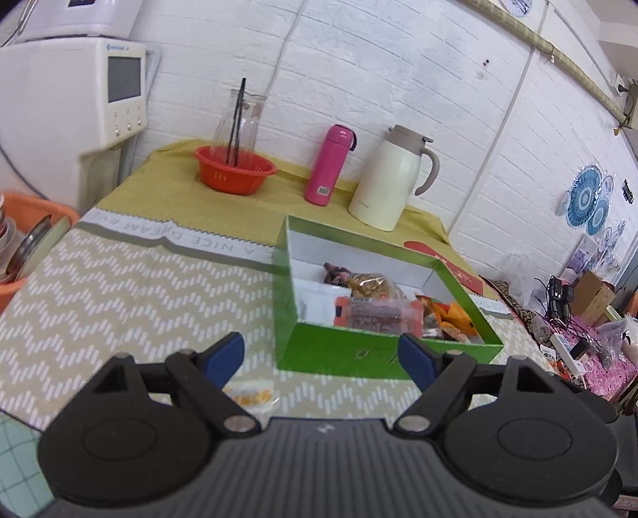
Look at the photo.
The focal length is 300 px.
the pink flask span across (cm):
6.5
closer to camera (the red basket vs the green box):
green box
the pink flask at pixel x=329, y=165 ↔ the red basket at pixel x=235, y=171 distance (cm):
23.5
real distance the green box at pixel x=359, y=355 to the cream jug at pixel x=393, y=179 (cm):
50.8
